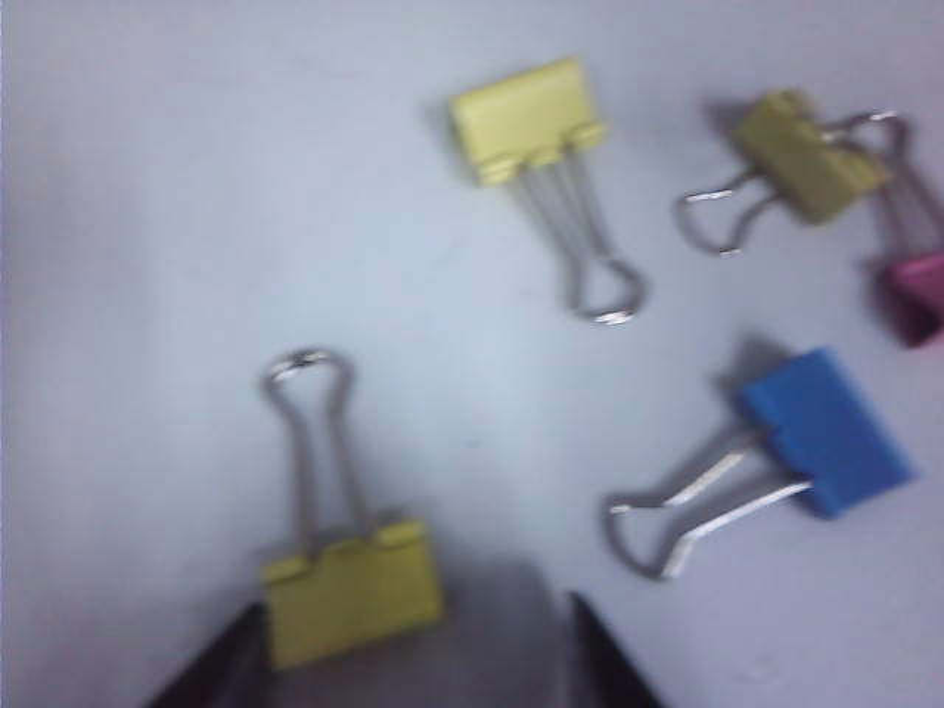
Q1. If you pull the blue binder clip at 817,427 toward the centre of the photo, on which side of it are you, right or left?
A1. left

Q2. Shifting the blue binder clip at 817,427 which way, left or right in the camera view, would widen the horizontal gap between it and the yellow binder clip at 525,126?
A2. right

